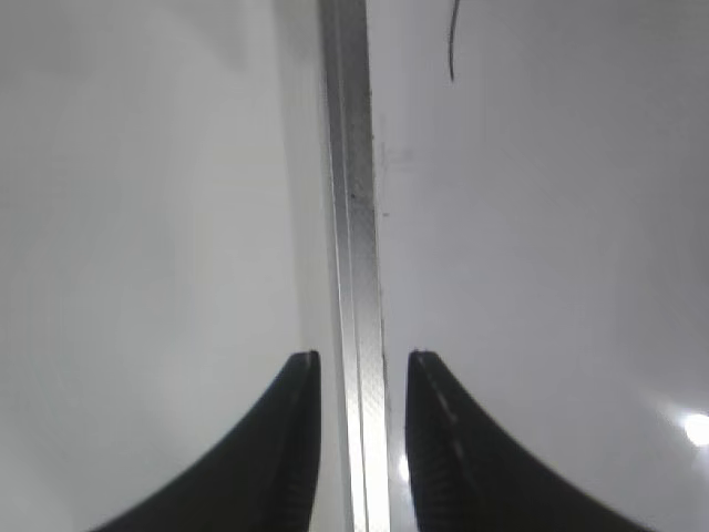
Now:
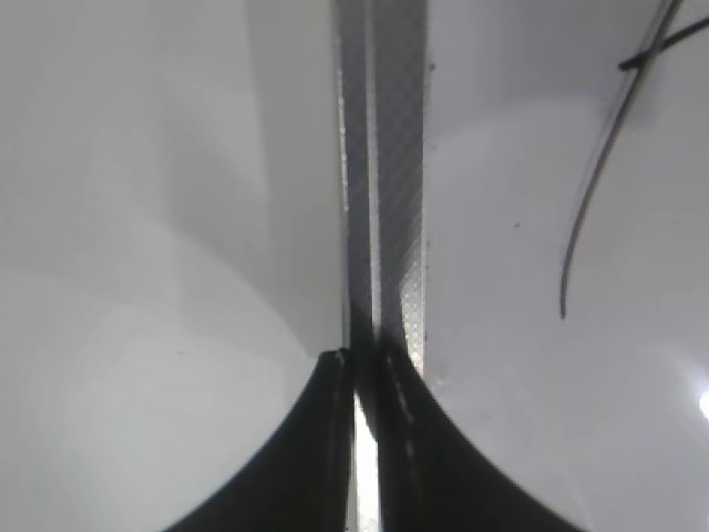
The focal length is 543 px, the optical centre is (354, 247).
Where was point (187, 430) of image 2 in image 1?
[228, 193]
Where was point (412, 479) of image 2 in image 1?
on the gripper
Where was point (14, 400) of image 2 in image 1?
[119, 167]
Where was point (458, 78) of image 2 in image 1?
out of view
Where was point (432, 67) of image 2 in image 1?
out of view
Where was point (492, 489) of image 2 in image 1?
on the gripper
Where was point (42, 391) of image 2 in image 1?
[137, 160]
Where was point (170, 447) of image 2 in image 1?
[216, 205]
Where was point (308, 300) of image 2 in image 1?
[306, 99]
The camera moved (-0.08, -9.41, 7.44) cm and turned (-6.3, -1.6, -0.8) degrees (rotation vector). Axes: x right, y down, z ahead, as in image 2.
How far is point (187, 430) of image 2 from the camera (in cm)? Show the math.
Same point in image 1: (228, 193)
Lens distortion: small
Without the rotation = (228, 193) rotated by (6.3, 1.6, 0.8) degrees = (243, 131)
Parallax in y = 131 − 430 = -299 px
Pixels from centre = 131 − 247 = -116 px
Depth = (focal length × move down − pixels from centre × move ahead) ÷ parallax = (543 × (-9.41) − (-116) × 7.44) ÷ (-299) = (-5109.63 − (-863.04)) ÷ (-299) = -4246.59 ÷ (-299) = 14.2 cm
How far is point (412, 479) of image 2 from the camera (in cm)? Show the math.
Same point in image 1: it moves with the camera, so can't triangulate
Depth by eye ≈ 7.2 cm
